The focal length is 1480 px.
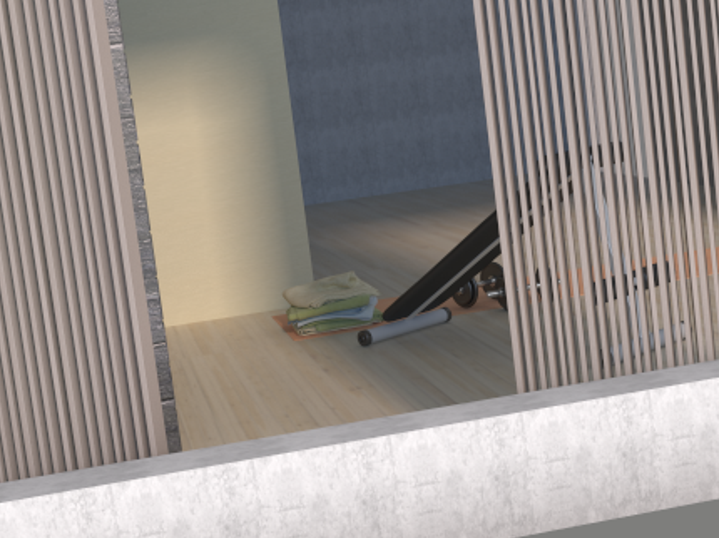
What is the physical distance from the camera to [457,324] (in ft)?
20.7

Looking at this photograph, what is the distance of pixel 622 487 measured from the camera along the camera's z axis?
3706 mm

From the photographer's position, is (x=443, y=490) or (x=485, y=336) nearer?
(x=443, y=490)

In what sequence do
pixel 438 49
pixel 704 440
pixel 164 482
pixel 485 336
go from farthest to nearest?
pixel 438 49 → pixel 485 336 → pixel 704 440 → pixel 164 482

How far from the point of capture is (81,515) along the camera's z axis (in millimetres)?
3452

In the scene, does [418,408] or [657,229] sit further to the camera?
[418,408]

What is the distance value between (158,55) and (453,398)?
9.26 feet

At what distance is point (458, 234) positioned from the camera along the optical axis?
30.6 feet

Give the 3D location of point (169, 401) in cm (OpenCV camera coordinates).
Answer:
(-53, 37, 419)

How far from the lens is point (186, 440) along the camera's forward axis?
488 centimetres

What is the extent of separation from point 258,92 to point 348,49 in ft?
17.9

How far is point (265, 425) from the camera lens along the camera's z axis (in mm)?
4951

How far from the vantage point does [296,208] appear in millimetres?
7260

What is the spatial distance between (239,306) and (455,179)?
229 inches

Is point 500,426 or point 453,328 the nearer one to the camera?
point 500,426

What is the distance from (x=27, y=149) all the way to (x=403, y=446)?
3.78ft

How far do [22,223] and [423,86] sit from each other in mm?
9337

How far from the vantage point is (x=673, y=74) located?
3.83 m

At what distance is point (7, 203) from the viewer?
11.6 ft

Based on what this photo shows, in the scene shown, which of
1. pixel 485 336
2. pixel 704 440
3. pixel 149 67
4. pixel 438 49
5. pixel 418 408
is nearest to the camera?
pixel 704 440

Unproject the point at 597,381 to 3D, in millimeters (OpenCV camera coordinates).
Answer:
(618, 293, 3842)

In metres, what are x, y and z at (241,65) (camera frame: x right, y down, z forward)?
(-0.57, -0.98, 7.13)

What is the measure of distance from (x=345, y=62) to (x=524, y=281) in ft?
29.2
